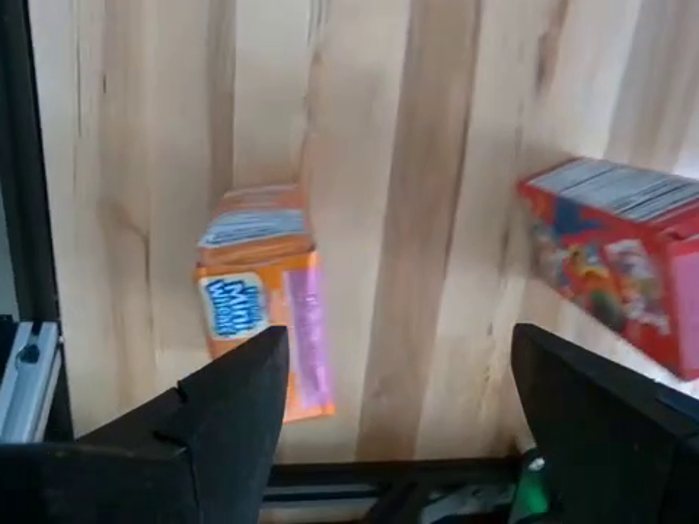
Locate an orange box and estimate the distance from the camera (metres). (257,297), 0.155 m
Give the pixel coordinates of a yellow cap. I'd need a view that shows the yellow cap, and this one doesn't.
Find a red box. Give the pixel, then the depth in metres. (651,262), 0.188 m
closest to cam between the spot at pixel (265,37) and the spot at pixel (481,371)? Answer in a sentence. Of the two, the spot at pixel (265,37) and the spot at pixel (481,371), the one nearest the camera is the spot at pixel (265,37).
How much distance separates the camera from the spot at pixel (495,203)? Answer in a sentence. The range from the camera to the spot at pixel (495,203) is 0.288 m.
